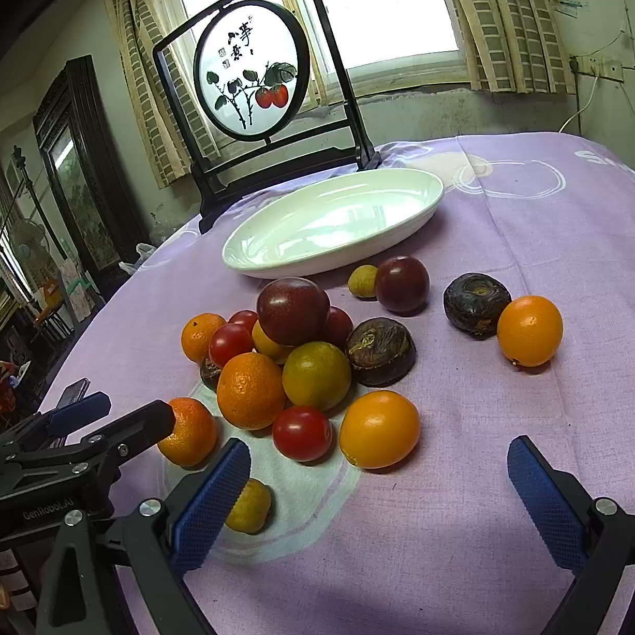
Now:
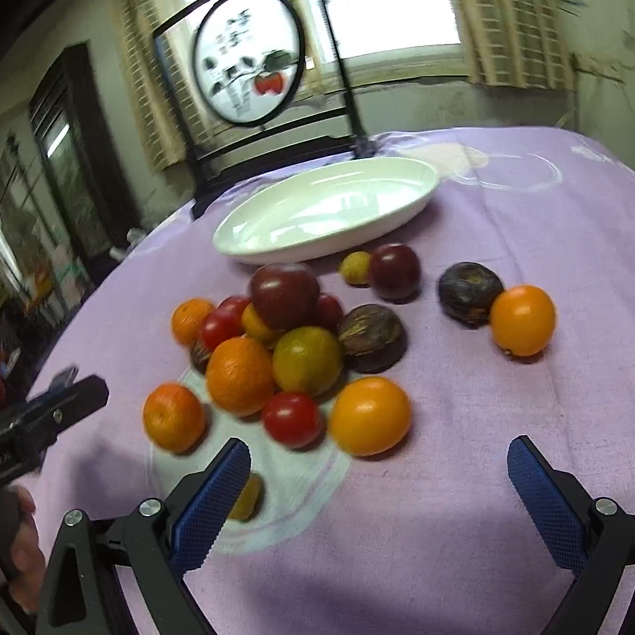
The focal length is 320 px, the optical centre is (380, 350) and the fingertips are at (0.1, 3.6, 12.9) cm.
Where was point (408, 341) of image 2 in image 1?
[416, 354]
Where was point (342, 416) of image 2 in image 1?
[352, 430]
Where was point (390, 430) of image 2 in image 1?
[399, 443]
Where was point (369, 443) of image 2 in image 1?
[379, 456]
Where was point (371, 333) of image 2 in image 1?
[380, 346]
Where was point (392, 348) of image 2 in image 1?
[400, 361]
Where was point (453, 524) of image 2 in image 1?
[461, 535]
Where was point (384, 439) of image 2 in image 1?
[393, 451]
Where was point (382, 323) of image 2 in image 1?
[390, 336]
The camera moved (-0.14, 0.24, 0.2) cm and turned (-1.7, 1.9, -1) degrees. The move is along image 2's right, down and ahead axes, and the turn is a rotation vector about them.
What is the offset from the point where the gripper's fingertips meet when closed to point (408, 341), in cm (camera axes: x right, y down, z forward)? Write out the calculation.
In image 1: (416, 354)
Lens distortion: small
With the camera's turn undone = (416, 354) rotated by (1.7, -1.9, 1) degrees = (405, 345)
Parallax in y = 345 - 341 = 4 px, too small to triangulate
Depth by eye ≈ 19.2 cm
Right of the camera = (x - centre x) · depth / focal length = (408 - 380) · 19.2 / 320 = 1.7 cm
Down from the camera = (y - centre y) · depth / focal length = (341 - 350) · 19.2 / 320 = -0.5 cm
From the fingertips = (right, down, depth) - fingertips = (1.7, -0.5, 19.2) - (0.1, 3.6, 12.9) = (1.6, -4.1, 6.3) cm
Would the fingertips close on that exact spot? no
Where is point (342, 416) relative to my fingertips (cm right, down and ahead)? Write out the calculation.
In image 1: (352, 430)
Lens distortion: small
With the camera's turn undone = (352, 430) rotated by (1.7, -1.9, 1) degrees = (340, 420)
Parallax in y = 420 - 416 = 4 px, too small to triangulate
Depth by eye ≈ 13.5 cm
Right of the camera = (x - centre x) · depth / focal length = (342 - 380) · 13.5 / 320 = -1.6 cm
Down from the camera = (y - centre y) · depth / focal length = (416 - 350) · 13.5 / 320 = 2.8 cm
From the fingertips = (right, down, depth) - fingertips = (-1.6, 2.8, 13.5) - (0.1, 3.6, 12.9) = (-1.7, -0.8, 0.6) cm
Would the fingertips close on that exact spot? maybe
